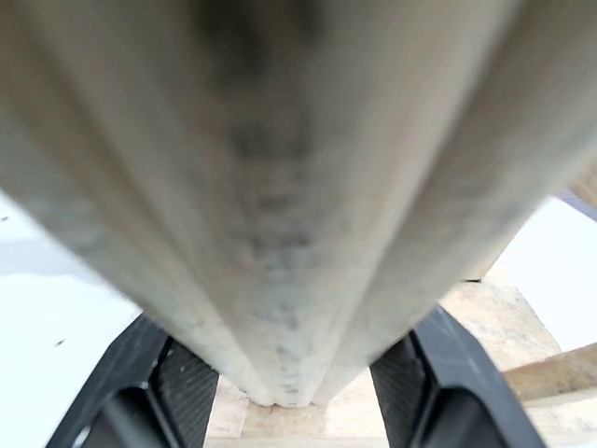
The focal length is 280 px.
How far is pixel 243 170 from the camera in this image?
3.4 cm

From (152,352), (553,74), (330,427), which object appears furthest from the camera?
(330,427)

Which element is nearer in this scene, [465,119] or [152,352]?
[465,119]

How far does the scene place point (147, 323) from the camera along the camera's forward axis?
0.067 m

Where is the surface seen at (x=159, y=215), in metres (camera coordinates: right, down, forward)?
(-0.019, -0.004, 0.040)

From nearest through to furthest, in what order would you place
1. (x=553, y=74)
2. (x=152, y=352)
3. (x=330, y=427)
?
(x=553, y=74), (x=152, y=352), (x=330, y=427)

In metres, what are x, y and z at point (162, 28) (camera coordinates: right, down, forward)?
(-0.012, -0.020, 0.026)

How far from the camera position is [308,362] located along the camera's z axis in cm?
6.8

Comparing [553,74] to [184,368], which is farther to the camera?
[184,368]

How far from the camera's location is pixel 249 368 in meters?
0.072

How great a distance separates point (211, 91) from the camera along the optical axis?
0.097ft

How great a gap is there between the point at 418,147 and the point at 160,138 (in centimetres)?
3.0

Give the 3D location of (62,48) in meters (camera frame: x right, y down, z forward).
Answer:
(-0.024, -0.020, 0.028)

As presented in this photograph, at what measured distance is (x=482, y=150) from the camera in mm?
34

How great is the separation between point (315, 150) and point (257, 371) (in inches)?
2.38

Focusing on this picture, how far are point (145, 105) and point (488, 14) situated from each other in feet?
0.115

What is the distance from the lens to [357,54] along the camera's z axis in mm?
27

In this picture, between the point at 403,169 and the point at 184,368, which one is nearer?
the point at 403,169

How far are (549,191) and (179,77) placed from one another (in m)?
0.048

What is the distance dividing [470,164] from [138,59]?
39 millimetres

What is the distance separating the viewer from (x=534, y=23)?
26 millimetres

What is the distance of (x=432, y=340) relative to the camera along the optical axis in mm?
61
